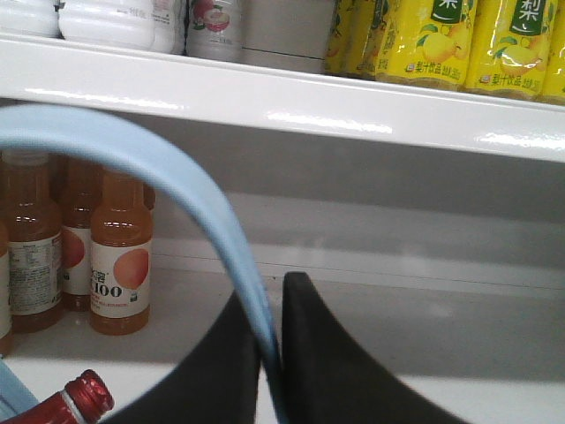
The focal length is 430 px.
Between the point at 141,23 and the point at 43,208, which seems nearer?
the point at 141,23

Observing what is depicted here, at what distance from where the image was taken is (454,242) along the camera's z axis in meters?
0.64

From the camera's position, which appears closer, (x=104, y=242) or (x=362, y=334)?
(x=104, y=242)

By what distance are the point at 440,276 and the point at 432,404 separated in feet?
2.09

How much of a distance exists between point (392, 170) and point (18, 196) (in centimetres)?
44.3

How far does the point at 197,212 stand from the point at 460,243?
62.9 cm

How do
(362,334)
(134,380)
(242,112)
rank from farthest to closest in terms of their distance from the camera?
(362,334) > (134,380) > (242,112)

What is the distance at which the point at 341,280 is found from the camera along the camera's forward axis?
2.078 ft

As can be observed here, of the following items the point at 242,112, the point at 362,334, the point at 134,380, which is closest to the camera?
the point at 242,112

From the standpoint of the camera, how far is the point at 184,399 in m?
0.06

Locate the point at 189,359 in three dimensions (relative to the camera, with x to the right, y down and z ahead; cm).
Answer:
(-1.4, 2.9, 7.5)

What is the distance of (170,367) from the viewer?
0.43m

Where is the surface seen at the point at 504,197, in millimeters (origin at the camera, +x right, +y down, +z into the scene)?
(337, 7, 620)

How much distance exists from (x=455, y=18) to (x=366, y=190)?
0.34m

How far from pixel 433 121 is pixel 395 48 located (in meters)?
0.07

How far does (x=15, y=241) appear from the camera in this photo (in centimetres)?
41.1

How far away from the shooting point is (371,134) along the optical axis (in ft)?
0.76

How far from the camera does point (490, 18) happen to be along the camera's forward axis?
10.98 inches

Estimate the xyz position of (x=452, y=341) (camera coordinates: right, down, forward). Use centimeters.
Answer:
(23.0, 18.6, 54.4)

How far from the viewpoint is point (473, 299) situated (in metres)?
0.65

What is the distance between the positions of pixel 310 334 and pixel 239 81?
0.529 ft

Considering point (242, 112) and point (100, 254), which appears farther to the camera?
point (100, 254)

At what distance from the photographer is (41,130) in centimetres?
7.8
